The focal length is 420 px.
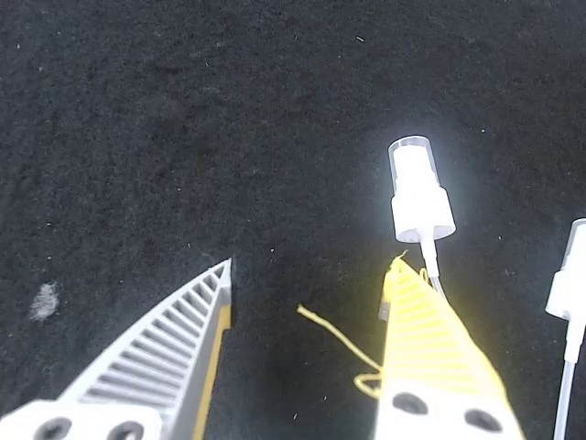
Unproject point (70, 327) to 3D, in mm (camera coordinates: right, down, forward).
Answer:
(-75, 41, 149)

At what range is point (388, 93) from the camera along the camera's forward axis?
19.9 centimetres

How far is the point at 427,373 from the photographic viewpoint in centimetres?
9.0

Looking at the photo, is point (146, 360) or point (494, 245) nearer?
point (146, 360)

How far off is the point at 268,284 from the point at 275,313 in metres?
0.011

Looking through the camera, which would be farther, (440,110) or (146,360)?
(440,110)

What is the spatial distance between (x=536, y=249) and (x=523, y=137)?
56 mm

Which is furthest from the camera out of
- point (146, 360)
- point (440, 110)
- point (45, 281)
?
point (440, 110)

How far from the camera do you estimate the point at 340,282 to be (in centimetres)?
16.6

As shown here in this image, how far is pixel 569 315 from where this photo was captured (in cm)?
16.7

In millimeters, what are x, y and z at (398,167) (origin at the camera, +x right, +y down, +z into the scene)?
(49, -19, 175)

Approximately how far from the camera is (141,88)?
18.3cm

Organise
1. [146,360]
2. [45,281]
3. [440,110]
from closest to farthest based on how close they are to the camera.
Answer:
[146,360]
[45,281]
[440,110]

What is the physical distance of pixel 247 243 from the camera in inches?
6.55

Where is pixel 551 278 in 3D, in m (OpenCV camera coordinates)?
(0.114, 0.028, 0.177)

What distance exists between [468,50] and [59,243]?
8.25 inches

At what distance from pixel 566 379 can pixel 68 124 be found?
0.225 metres

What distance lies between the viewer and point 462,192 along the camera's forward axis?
0.186 meters

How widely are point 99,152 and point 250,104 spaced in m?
0.067

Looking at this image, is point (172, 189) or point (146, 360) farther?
point (172, 189)

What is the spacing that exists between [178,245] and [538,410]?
153mm

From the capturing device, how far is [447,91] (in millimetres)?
204

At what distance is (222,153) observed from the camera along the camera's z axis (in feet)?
0.583
